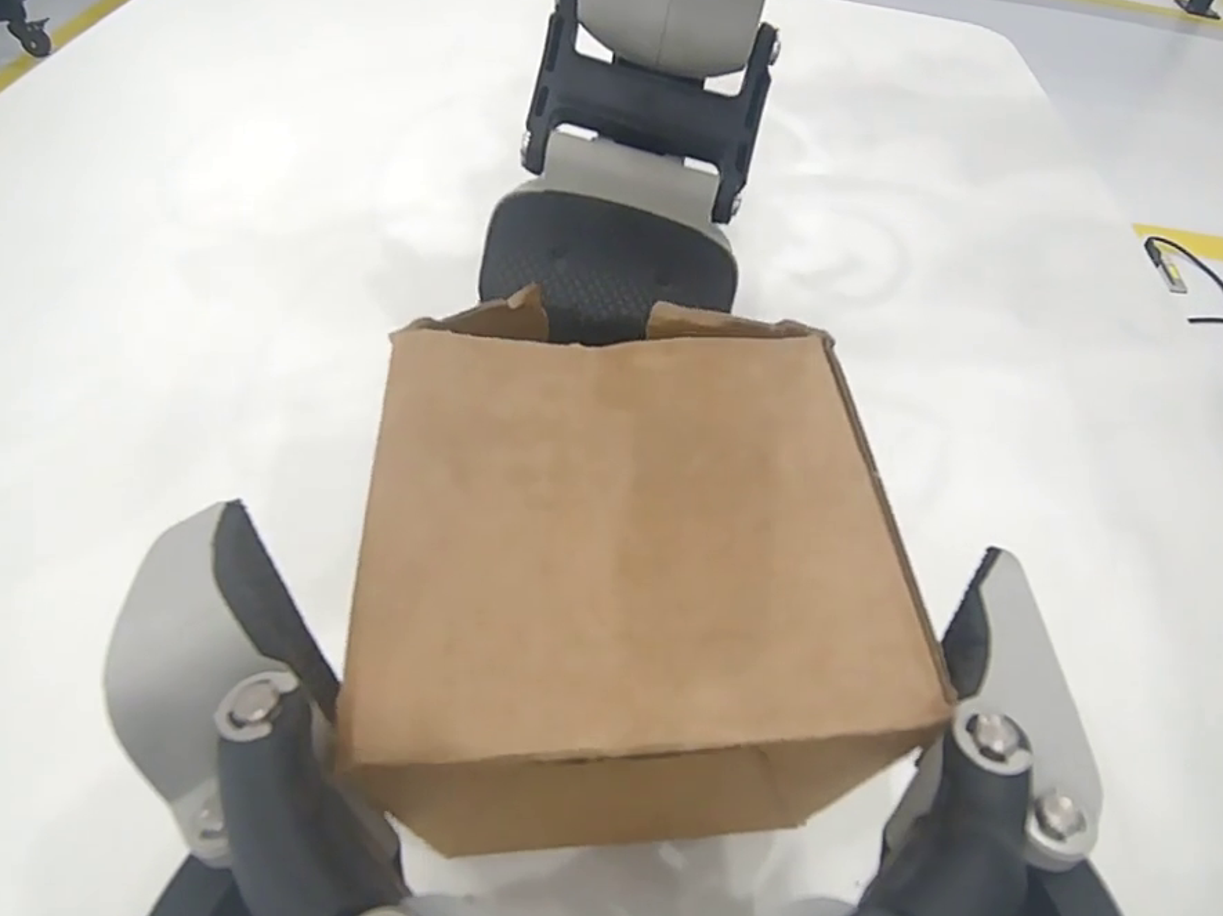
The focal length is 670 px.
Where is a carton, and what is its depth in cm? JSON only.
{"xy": [618, 444], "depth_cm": 10.6}
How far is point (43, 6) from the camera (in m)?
1.92
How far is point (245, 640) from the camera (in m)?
0.08
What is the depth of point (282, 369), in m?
0.22
